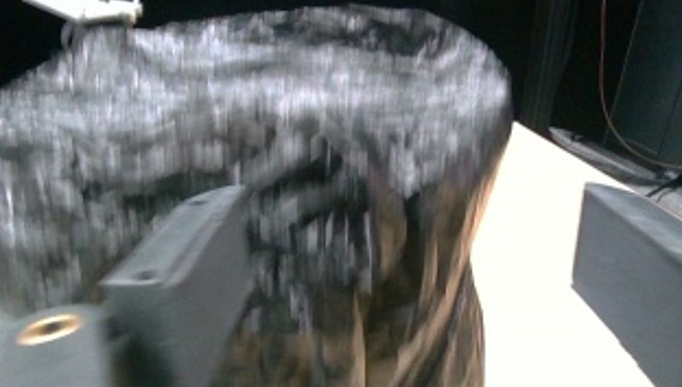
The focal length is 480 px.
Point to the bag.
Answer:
[234, 167]

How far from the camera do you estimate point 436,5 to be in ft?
4.77

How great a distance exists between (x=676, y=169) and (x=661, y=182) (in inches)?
2.93

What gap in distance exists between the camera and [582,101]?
1683 millimetres

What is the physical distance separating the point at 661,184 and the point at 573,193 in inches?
53.23

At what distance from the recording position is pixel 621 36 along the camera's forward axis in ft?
4.94

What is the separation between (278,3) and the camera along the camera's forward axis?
128.3 centimetres

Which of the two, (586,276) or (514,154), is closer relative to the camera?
(586,276)

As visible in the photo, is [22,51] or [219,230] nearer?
[219,230]

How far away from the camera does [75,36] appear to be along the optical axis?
0.41 m

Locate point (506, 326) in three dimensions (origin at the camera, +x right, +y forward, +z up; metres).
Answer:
(0.149, 0.422, -0.120)

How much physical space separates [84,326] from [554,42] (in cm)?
177.2

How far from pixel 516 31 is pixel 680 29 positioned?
493mm

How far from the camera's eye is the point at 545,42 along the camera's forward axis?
1.57 m

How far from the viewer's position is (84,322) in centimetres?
6.5

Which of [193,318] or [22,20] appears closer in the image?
[193,318]

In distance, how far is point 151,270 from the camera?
0.07 metres

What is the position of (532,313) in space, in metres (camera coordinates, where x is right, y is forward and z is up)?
(0.177, 0.432, -0.111)
